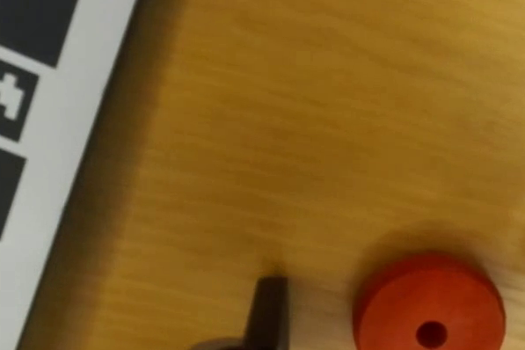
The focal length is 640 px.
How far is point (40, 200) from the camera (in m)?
0.14
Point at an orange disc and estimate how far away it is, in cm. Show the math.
Pixel: (427, 317)
Edge pixels: (353, 324), (504, 324)
Apparent size = 504 - 353 = 151 px
Real size ~ 3.7 cm
Depth = focal length * real size / apparent size = 640 * 3.7 / 151 = 15.7 cm
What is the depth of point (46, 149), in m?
0.14
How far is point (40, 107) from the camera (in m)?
0.13
